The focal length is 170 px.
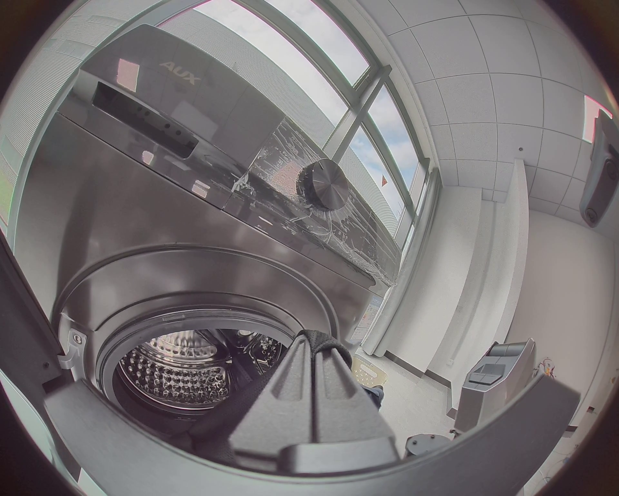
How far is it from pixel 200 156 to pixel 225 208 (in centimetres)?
4.8

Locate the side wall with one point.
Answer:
(567,290)

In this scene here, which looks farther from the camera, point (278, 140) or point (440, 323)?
point (440, 323)

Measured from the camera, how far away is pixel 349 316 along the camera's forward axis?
289 millimetres

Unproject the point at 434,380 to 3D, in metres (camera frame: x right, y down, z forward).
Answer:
(1.665, 1.771, 1.506)

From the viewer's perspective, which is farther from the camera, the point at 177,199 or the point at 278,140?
the point at 278,140

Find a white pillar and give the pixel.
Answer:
(515,259)

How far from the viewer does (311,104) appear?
0.950 meters

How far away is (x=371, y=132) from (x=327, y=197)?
157.1cm

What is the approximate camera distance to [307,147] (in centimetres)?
16.8

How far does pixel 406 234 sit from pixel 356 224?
85.83 inches

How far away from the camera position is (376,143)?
1.351 m

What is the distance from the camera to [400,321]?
193.9 cm

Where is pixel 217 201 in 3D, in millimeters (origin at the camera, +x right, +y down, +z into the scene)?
(-77, -39, 127)

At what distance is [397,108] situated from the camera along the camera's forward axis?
1410 mm

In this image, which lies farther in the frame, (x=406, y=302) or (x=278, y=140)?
(x=406, y=302)

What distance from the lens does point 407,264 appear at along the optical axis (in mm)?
1955

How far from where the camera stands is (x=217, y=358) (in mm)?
457

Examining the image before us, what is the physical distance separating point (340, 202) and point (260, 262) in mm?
110
